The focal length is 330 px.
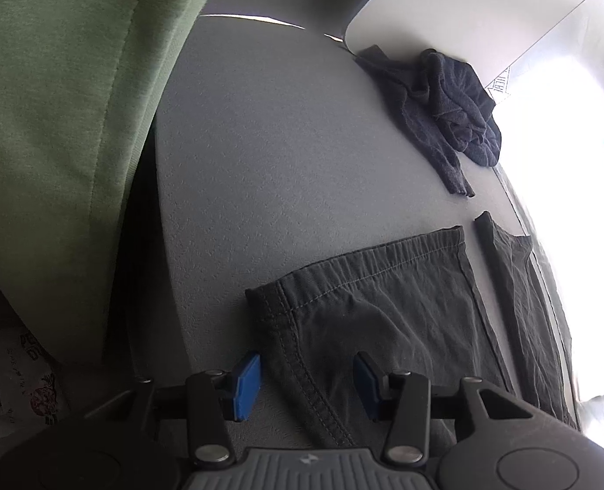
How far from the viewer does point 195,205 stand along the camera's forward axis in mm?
191

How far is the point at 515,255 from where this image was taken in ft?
1.509

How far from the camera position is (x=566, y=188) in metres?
0.588

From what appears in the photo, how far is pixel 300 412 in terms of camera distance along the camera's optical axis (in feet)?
0.513

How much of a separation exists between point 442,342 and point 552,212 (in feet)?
2.096

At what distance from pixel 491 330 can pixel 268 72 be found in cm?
36.1

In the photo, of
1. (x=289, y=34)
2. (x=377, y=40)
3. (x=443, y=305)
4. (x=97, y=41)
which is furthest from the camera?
(x=377, y=40)

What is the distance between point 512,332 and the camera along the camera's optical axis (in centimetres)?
35.3

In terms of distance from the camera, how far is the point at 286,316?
17.3cm

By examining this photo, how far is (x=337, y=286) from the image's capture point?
0.202 metres

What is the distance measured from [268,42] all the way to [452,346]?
1.243ft

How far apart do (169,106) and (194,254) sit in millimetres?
120

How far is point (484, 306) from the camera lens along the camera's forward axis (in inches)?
12.39

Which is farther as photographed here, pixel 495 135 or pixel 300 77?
pixel 495 135

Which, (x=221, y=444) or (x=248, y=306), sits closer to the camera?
(x=221, y=444)

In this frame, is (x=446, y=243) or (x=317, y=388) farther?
(x=446, y=243)

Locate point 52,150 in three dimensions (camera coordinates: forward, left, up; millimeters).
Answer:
(130, 130, 53)

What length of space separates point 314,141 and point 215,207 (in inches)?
5.02

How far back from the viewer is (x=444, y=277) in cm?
29.9

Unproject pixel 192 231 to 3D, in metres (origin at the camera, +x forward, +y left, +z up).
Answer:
(0.182, 0.063, 0.009)

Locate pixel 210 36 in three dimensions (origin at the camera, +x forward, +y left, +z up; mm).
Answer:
(282, 95, 219)

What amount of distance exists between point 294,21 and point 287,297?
436 millimetres

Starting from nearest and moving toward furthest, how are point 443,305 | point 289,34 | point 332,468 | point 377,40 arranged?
point 332,468 < point 443,305 < point 289,34 < point 377,40
